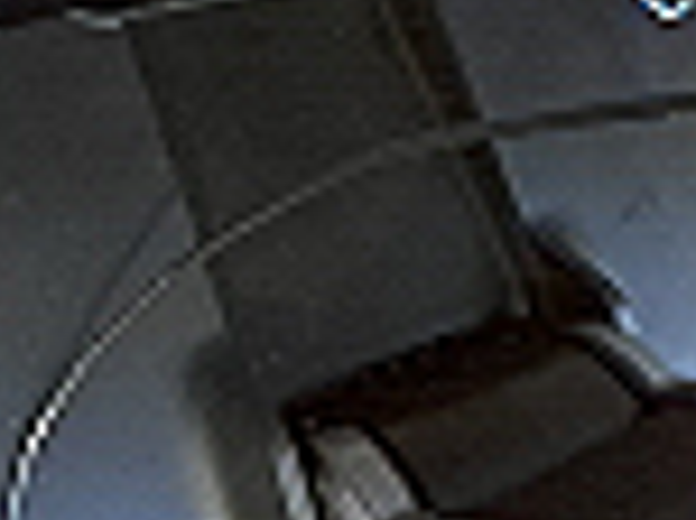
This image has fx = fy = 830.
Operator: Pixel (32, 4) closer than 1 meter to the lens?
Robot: yes
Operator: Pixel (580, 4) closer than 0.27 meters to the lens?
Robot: no
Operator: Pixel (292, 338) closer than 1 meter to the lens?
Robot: yes
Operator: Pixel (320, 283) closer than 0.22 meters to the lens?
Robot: no
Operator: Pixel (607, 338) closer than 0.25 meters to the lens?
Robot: no
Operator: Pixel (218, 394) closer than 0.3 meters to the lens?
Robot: no
